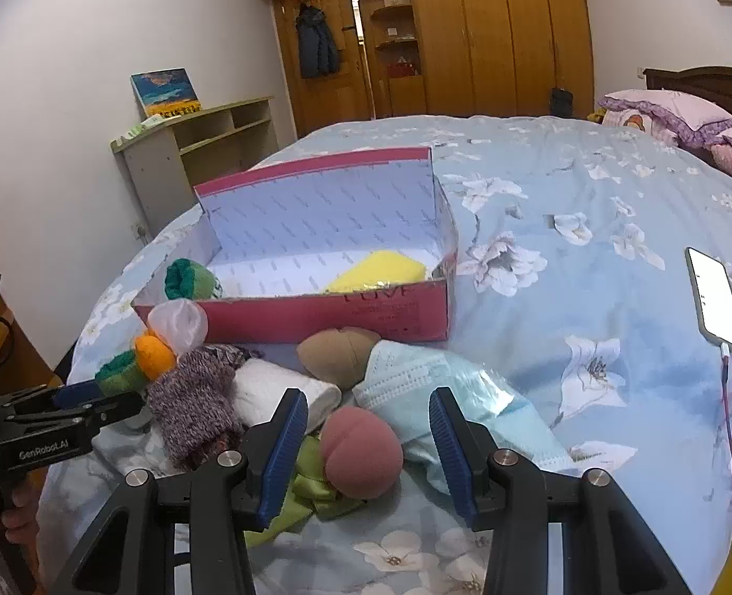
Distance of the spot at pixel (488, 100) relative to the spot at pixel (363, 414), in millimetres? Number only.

3042

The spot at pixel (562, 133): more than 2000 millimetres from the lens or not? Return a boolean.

False

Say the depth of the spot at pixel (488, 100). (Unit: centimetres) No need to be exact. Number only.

235

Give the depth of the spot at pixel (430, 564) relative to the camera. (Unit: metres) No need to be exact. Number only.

0.11

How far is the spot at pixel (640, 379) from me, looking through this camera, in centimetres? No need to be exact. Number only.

16

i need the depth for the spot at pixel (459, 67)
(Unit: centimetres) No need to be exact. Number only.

222

